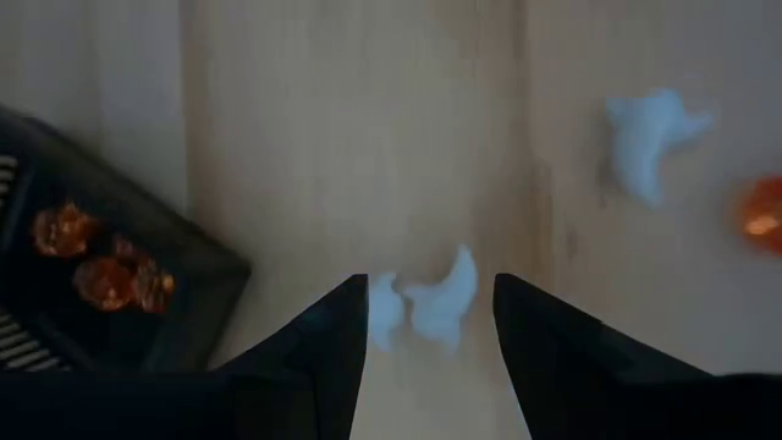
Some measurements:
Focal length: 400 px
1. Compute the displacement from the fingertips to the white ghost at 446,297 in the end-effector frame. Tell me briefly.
About 0.3 in right, 0.7 in down and 0.9 in forward.
